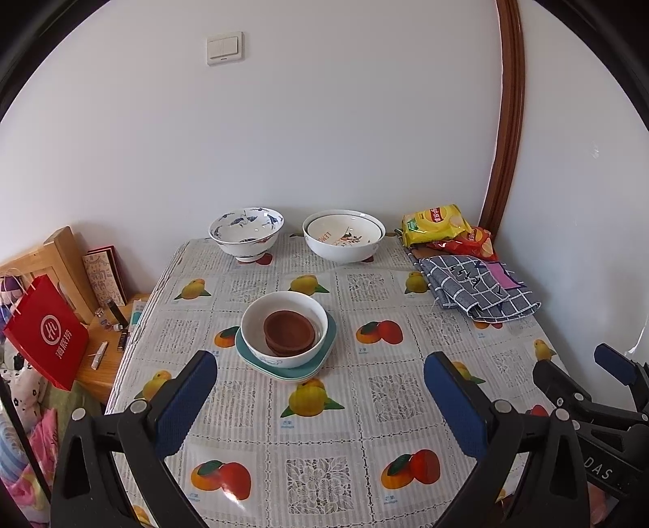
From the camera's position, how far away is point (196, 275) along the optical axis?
53.7 centimetres

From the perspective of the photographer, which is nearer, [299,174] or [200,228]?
[299,174]

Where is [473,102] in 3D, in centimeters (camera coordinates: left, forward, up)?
(-44.2, 47.7, 52.3)

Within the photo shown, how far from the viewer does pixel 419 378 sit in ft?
1.160

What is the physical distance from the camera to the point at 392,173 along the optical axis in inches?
24.58

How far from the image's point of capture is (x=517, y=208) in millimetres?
578

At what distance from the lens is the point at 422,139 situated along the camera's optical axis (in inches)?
22.14

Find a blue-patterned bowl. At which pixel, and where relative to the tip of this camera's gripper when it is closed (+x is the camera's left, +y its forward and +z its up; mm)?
[246, 232], offset (194, 500, 168)

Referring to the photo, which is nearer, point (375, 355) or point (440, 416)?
point (440, 416)

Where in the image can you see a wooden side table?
(104, 358)

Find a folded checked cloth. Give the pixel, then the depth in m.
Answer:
[479, 286], 0.480 m

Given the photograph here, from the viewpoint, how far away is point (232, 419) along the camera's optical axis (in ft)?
0.972

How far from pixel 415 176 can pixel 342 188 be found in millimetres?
218

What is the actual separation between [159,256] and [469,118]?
1.048 meters

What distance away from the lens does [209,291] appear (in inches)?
19.46

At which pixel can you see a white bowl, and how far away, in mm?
(253, 330), 351 mm

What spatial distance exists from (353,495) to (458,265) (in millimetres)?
503

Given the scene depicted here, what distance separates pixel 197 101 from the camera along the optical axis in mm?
436

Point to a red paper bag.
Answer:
[47,331]

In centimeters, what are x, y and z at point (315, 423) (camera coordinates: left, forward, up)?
(0.7, 30.1, -18.9)

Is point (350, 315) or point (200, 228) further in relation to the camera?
point (200, 228)

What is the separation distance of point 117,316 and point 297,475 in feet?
2.309
